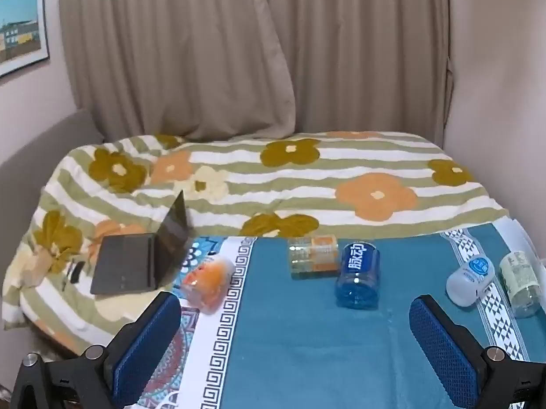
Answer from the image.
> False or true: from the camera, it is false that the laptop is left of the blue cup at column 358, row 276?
false
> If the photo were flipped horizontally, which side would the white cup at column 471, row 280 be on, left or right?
left
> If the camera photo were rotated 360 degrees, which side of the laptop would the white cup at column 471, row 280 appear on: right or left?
right
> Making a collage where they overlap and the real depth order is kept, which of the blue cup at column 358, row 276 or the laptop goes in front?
the blue cup
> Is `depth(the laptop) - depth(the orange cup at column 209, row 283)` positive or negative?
positive
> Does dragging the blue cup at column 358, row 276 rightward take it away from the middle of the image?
yes
